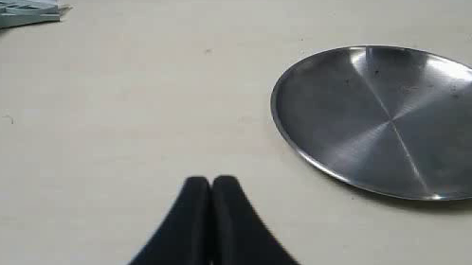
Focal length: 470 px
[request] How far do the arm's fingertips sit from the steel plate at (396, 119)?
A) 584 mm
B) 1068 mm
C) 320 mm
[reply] C
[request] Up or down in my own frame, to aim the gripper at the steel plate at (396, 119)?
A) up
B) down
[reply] B
